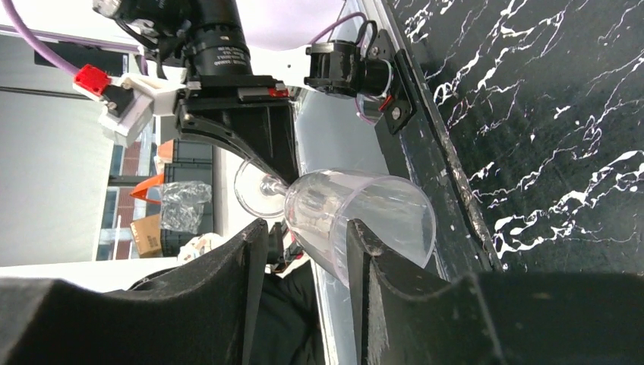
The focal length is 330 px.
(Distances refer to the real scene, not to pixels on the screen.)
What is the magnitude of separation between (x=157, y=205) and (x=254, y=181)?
8.651 ft

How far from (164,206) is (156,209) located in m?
0.483

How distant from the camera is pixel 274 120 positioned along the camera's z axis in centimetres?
31.3

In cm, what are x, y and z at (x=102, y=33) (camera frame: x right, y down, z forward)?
(-47.8, -33.2, 70.9)

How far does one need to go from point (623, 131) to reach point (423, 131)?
258 mm

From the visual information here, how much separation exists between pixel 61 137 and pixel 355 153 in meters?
2.973

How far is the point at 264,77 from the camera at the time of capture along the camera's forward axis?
0.997 feet

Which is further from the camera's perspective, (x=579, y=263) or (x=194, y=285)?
(x=579, y=263)

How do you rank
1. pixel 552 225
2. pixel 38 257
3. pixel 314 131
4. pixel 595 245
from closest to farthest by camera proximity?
pixel 595 245
pixel 552 225
pixel 314 131
pixel 38 257

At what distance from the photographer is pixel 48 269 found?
2.120m

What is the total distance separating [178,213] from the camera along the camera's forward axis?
7.333 feet

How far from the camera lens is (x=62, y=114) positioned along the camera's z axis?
2744mm

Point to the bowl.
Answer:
(380, 213)

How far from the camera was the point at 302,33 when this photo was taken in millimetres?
822

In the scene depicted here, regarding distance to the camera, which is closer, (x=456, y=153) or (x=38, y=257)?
(x=456, y=153)

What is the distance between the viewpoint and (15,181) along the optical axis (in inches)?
96.04

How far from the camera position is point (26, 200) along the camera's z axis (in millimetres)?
2413

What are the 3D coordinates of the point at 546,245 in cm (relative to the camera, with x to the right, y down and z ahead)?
(21.9, 5.8, 32.0)
